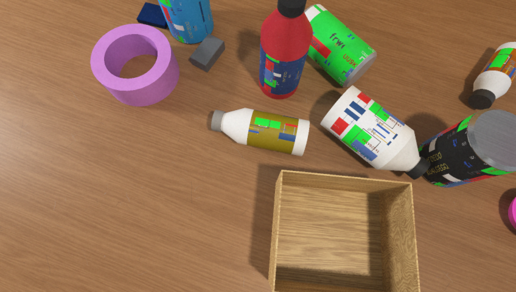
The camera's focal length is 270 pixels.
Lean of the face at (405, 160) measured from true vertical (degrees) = 40
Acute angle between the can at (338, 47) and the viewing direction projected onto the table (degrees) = 44
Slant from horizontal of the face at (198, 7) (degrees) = 90
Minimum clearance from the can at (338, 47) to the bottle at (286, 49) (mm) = 25
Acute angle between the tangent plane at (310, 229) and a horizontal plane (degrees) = 0
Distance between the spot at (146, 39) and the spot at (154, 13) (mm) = 83
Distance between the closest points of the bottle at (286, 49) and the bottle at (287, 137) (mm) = 39
